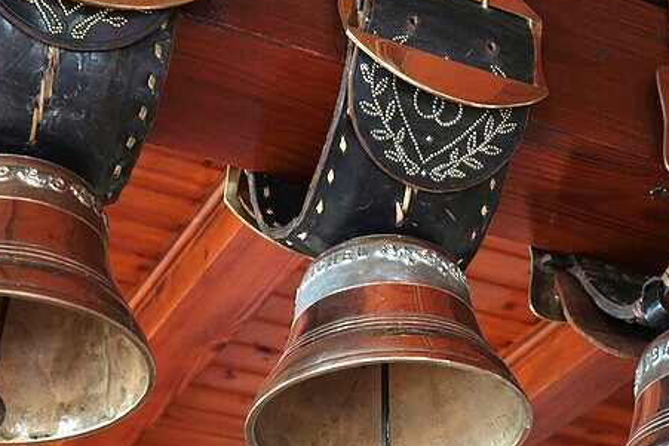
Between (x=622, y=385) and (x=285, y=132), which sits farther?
(x=622, y=385)

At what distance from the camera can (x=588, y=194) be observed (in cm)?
175

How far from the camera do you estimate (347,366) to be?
5.11 feet

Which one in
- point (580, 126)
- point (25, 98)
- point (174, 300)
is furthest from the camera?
point (174, 300)

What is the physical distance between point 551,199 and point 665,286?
178 millimetres

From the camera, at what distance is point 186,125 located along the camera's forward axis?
160 centimetres

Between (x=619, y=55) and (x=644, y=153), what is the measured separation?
159 mm

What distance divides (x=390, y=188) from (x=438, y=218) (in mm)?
70

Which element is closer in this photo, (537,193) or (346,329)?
(346,329)

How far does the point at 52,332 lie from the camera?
4.97 ft

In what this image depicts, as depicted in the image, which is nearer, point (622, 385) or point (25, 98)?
point (25, 98)

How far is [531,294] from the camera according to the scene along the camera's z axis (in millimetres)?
1815

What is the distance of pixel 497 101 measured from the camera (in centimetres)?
156

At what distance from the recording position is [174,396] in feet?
10.1

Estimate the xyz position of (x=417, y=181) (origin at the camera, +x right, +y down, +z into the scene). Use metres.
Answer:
(0.09, -0.04, 1.53)

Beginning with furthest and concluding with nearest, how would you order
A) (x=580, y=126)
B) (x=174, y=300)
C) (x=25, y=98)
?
1. (x=174, y=300)
2. (x=580, y=126)
3. (x=25, y=98)

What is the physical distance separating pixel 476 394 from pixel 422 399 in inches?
2.7

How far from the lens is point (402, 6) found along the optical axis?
158cm

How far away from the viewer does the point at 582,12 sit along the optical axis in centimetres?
182

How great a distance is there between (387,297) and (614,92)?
1.59 ft

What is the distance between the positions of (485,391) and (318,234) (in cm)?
27

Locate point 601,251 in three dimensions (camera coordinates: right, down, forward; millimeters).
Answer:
(349, 37, 1831)

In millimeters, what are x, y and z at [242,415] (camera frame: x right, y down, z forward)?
(-217, 461, 3433)
